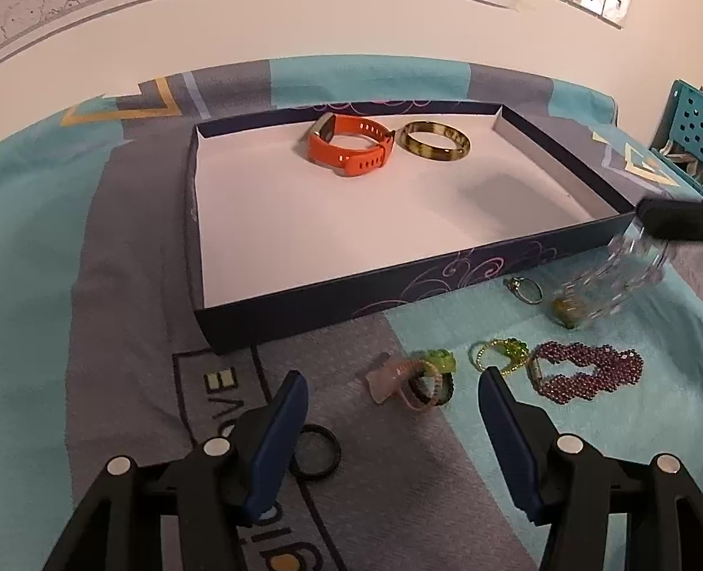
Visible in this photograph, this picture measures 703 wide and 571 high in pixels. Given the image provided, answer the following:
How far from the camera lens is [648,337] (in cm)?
16.4

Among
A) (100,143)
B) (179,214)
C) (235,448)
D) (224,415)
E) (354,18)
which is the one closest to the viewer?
(235,448)

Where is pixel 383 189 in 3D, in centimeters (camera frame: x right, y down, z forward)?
(2.1, -6.5, 23.6)

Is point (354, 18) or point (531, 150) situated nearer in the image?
point (531, 150)

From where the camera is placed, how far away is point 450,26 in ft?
1.141

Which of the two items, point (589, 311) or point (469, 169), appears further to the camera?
point (469, 169)

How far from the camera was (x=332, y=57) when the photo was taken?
339 mm

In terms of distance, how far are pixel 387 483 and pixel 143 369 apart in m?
0.115

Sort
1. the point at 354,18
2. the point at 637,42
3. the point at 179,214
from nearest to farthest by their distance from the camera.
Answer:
1. the point at 179,214
2. the point at 354,18
3. the point at 637,42

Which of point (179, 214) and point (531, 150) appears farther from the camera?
point (531, 150)

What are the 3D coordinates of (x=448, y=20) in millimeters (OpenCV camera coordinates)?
(109, -330, 341)

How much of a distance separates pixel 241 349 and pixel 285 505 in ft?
0.230

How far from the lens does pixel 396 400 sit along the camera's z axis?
14.1 centimetres

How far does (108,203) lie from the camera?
0.702ft

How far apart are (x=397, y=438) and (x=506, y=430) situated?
0.056 m

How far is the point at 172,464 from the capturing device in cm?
7.3

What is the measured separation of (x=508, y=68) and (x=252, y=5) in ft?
1.175

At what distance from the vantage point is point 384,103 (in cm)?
28.0

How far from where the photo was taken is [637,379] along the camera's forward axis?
0.144 meters

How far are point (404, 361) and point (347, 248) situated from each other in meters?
0.074

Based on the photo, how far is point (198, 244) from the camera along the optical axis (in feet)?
0.536

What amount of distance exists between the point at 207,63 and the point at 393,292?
327mm

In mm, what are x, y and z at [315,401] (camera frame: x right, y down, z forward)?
(-15, 47, 140)
